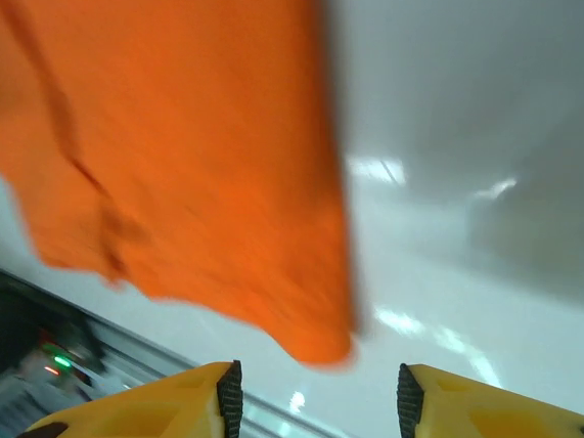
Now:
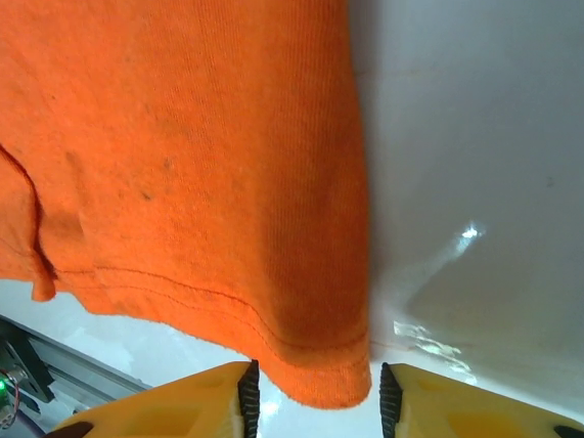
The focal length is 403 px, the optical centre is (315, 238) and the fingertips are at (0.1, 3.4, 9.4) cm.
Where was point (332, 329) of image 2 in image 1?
[320, 308]
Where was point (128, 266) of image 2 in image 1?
[180, 263]
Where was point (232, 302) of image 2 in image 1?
[255, 289]
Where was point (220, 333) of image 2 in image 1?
[246, 313]
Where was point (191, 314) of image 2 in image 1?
[225, 298]
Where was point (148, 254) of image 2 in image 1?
[193, 252]
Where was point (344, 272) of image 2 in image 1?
[329, 269]
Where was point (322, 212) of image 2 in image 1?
[309, 225]
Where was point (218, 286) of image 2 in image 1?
[244, 277]
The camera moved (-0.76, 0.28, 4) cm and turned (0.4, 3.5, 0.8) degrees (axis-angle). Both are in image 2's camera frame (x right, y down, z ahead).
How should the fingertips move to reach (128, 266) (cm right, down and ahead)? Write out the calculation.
Same point in image 1: (180, 263)
Lens distortion: small, but the parallax is too slight for a reliable depth
Estimated depth ≈ 13.3 cm
Right of the camera = (x - centre x) · depth / focal length = (128 - 315) · 13.3 / 403 = -6.2 cm
Down from the camera = (y - centre y) · depth / focal length = (266 - 238) · 13.3 / 403 = 0.9 cm
From the fingertips = (right, down, depth) - fingertips = (-6.2, 0.9, 13.3) - (0.1, 3.4, 9.4) = (-6.3, -2.5, 3.9) cm
Between the fingers? no
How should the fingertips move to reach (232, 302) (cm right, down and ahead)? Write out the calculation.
Same point in image 1: (255, 289)
Lens distortion: small, but the parallax is too slight for a reliable depth
Estimated depth ≈ 11.6 cm
Right of the camera = (x - centre x) · depth / focal length = (232 - 315) · 11.6 / 403 = -2.4 cm
Down from the camera = (y - centre y) · depth / focal length = (302 - 238) · 11.6 / 403 = 1.8 cm
From the fingertips = (right, down, depth) - fingertips = (-2.4, 1.8, 11.6) - (0.1, 3.4, 9.4) = (-2.5, -1.6, 2.2) cm
Between the fingers? no
